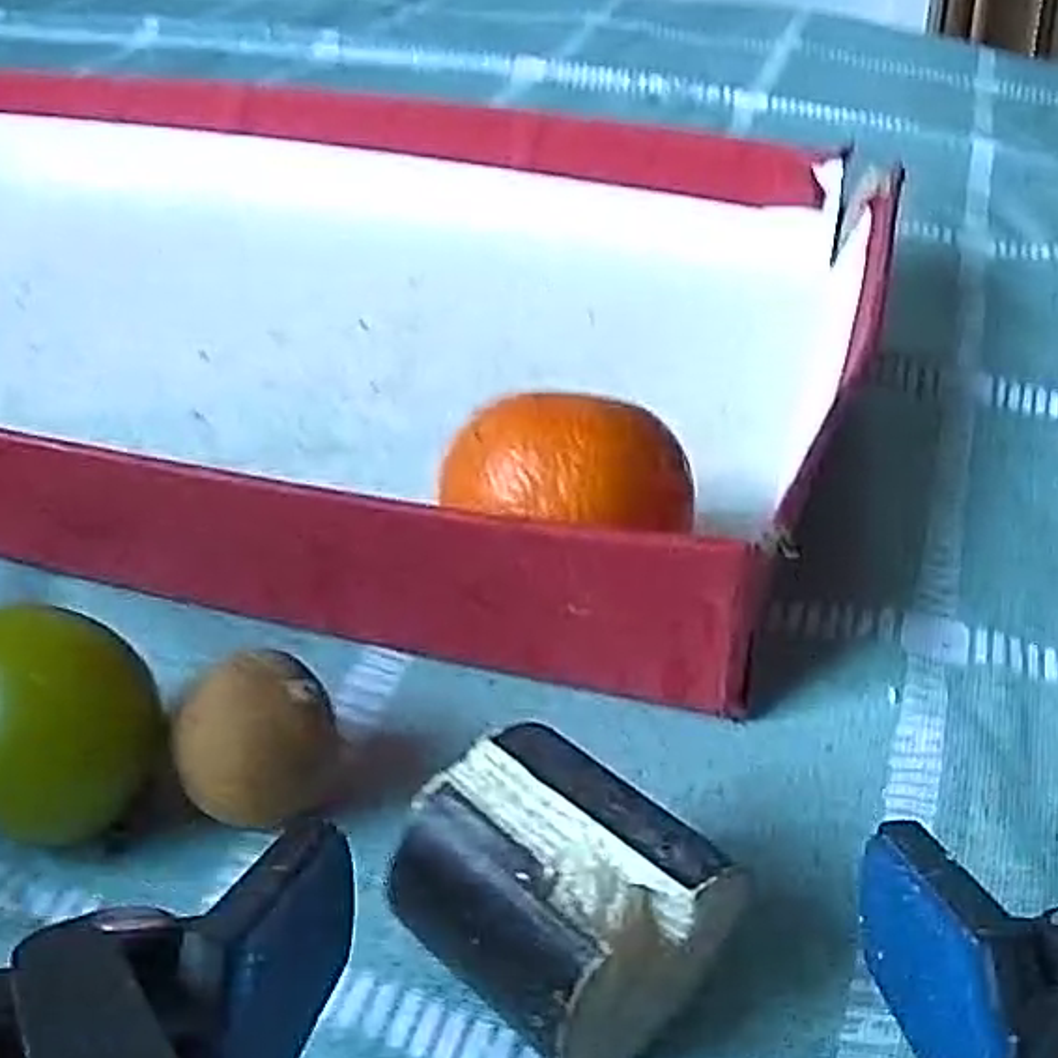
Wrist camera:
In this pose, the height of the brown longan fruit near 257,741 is 2.3 cm.
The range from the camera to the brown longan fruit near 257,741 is 19.0 cm.
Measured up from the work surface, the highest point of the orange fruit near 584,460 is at 3.9 cm.
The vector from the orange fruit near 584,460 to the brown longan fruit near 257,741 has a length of 6.9 cm.
